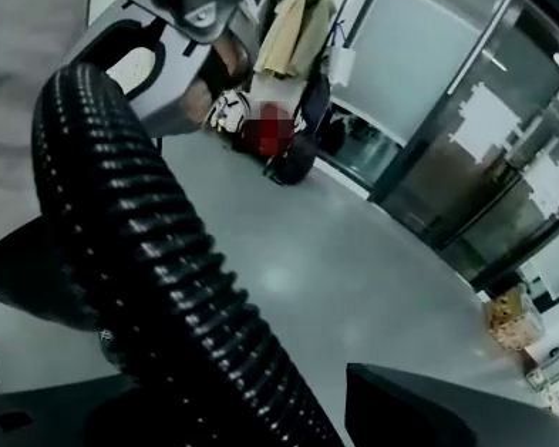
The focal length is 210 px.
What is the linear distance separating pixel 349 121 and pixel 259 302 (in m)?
1.930

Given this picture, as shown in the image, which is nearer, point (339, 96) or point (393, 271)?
point (393, 271)

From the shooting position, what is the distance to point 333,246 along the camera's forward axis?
154.3 cm

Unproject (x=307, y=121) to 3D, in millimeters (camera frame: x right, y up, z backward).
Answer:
(220, 789, -1626)

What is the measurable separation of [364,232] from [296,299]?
40.39 inches

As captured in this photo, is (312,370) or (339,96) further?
(339,96)

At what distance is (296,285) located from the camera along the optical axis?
1189mm

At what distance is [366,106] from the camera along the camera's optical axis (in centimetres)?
191.5

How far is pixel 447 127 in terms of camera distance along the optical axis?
160.8 cm

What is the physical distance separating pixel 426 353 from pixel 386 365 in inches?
16.97

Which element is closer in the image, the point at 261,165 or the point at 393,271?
the point at 393,271

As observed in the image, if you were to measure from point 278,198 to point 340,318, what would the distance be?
1002mm

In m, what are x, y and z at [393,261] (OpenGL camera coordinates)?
(0.982, -0.300, -1.716)

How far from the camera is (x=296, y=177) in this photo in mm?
1877

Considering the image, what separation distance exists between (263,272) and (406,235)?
1717 mm

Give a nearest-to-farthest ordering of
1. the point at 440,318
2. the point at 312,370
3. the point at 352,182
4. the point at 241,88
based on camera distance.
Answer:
the point at 312,370
the point at 440,318
the point at 241,88
the point at 352,182

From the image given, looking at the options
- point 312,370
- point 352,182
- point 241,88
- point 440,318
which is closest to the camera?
point 312,370

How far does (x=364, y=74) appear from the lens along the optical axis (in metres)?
1.777

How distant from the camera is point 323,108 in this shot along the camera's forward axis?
1.563 metres

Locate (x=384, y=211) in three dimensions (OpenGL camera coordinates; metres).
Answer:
(1.160, 0.156, -2.279)

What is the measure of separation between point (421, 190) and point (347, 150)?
0.852 m

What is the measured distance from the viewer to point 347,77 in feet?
4.617

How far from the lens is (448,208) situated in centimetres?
189.4
